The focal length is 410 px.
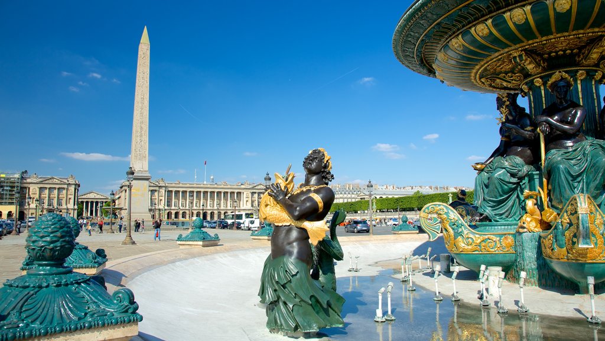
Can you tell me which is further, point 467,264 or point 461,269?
point 461,269

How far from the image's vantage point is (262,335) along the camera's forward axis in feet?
15.3

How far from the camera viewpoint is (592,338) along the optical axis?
449 cm

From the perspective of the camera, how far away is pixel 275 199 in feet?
15.0

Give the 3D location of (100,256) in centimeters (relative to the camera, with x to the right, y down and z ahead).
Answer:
(-285, 120, 585)

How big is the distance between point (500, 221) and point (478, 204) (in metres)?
0.67

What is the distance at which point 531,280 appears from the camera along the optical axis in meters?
7.55

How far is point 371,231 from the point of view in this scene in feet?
88.2

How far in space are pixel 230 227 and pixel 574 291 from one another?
5572 centimetres

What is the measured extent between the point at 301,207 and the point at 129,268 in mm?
4171

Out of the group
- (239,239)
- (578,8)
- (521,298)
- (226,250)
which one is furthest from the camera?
(239,239)

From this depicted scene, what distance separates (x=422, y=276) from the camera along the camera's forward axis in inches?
367

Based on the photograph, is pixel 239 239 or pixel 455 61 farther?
pixel 239 239

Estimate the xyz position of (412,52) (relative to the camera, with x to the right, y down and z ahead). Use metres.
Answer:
(2.85, -3.03, 10.72)

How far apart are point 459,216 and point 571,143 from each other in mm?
2513

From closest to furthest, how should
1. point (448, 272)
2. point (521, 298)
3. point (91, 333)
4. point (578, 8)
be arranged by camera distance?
point (91, 333)
point (521, 298)
point (578, 8)
point (448, 272)

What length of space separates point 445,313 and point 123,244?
16053 millimetres

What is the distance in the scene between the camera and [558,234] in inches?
264

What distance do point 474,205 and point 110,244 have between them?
630 inches

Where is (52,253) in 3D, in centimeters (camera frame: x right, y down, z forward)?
(-164, 54, 272)

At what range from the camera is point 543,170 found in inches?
320

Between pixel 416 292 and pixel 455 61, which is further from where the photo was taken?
pixel 455 61

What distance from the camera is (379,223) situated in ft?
221
